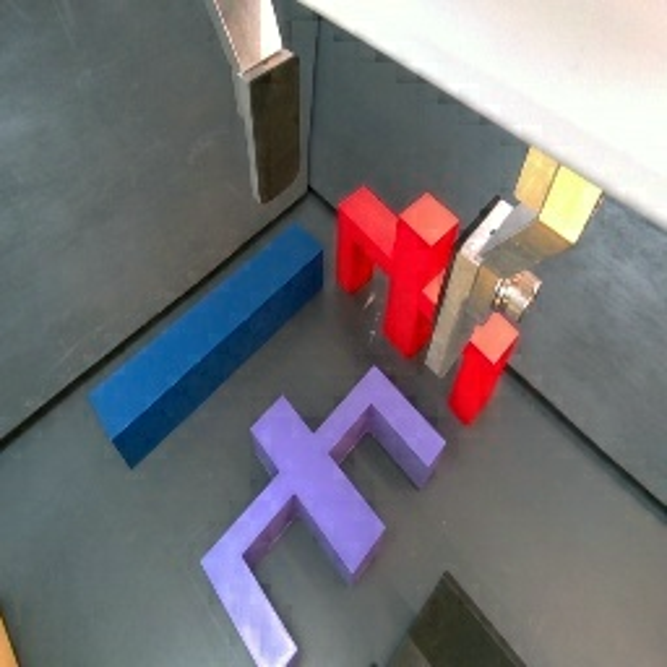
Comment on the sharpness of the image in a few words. Slightly soft and low-resolution.
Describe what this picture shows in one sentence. Blue, purple and red geometric blocks sit on a dark gray surface between dark walls, with metal gripper-like parts reaching in near the red one.
What's the 3D distance the surface at x=556, y=397 to the surface at x=506, y=509? Round it. Tell me briefly. About 3 inches apart.
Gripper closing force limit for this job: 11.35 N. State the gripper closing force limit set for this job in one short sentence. The gripper closing force limit is 11.35 N.
what's the real distance the purple block at x=326, y=488 to the surface at x=470, y=543
Round it. Tell me briefly. Close to 4 inches.
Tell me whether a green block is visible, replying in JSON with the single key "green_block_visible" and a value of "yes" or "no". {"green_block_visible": "no"}
